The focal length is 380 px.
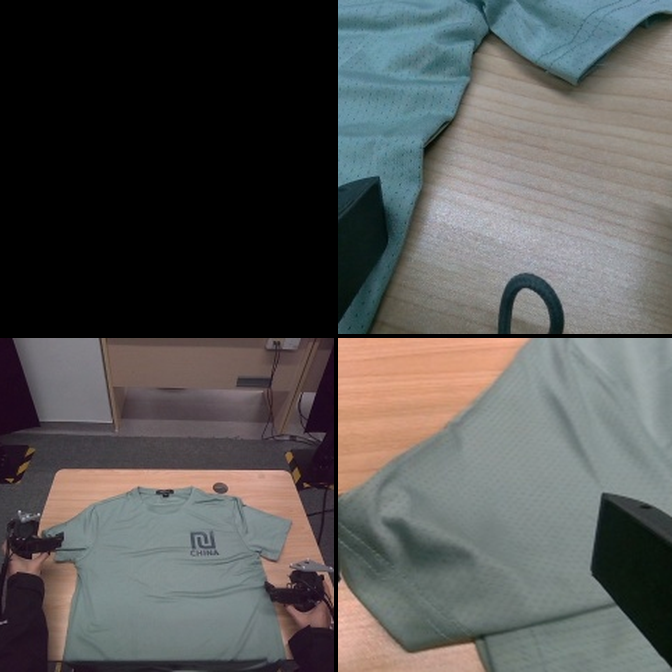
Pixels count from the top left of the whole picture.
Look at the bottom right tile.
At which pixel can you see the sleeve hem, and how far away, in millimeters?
[406,608], 139 millimeters

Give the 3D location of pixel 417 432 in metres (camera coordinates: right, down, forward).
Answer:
(-0.044, -0.036, 0.183)

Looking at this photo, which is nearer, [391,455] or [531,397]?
[391,455]

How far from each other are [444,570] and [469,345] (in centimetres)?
14.0

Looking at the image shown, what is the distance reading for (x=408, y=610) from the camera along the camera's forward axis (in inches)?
5.47

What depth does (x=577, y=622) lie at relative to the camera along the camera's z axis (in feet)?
0.51

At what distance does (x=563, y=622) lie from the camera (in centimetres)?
15.4

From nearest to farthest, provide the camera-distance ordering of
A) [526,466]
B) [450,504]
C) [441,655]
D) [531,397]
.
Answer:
[441,655] < [450,504] < [526,466] < [531,397]

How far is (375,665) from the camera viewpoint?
131 millimetres

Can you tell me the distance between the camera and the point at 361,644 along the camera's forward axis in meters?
0.13

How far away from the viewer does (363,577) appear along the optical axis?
0.14 m

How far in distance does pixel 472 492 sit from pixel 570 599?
0.06 metres

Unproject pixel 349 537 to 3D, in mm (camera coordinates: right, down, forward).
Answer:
(-59, 13, 136)

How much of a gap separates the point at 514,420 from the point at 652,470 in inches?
2.74

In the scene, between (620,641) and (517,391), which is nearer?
(620,641)

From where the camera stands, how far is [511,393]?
0.21 m

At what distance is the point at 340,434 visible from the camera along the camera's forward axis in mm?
173

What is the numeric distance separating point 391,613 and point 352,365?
5.47 inches
